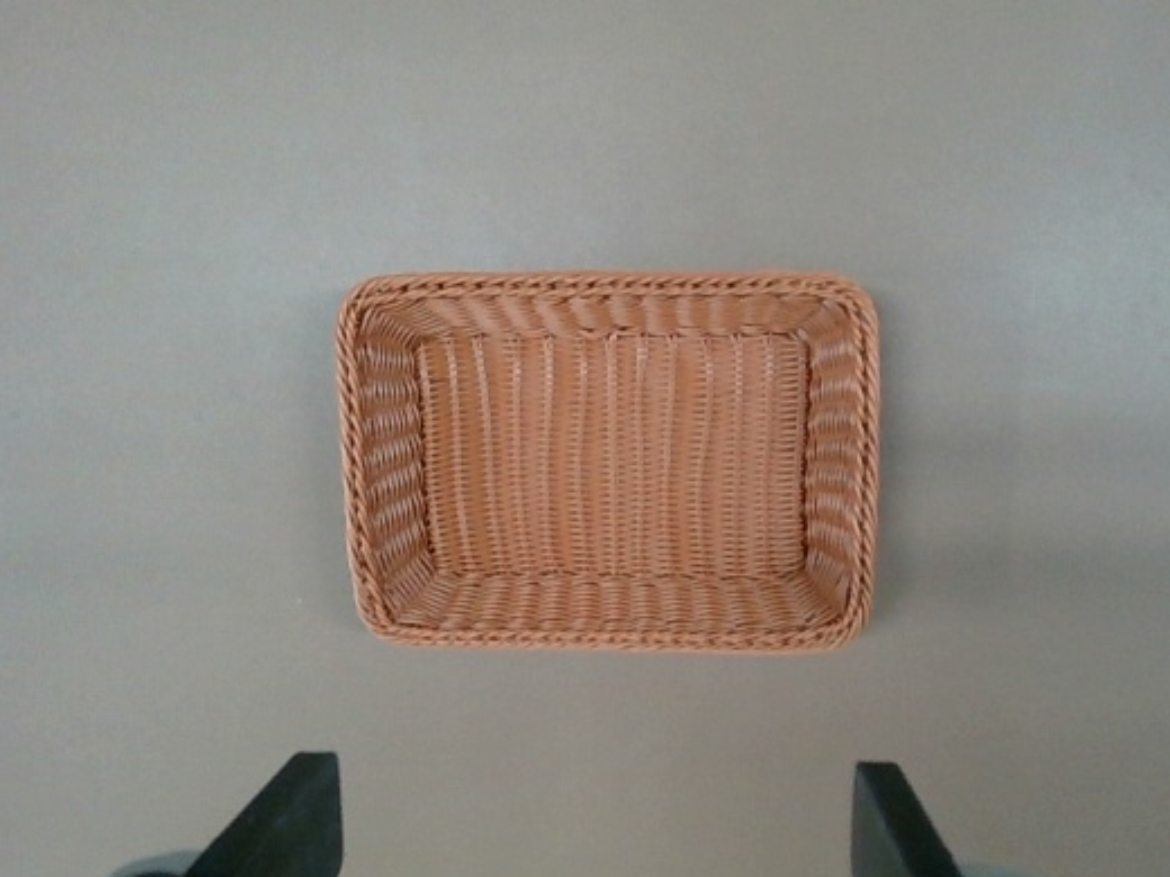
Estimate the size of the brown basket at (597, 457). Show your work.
Real size ≈ 34.4 cm
Opposite edges: (345, 462), (876, 462)
Apparent size = 876 − 345 = 531 px
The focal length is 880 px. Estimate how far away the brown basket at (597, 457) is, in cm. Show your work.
Distance = focal length × real size / apparent size = 880 × 34.4 / 531 = 57.0 cm
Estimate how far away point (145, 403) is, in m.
0.630
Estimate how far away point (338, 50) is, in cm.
58.9
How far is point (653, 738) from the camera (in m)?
0.654
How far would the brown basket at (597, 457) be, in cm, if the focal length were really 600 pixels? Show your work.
Distance = focal length × real size / apparent size = 600 × 34.4 / 531 = 38.9 cm
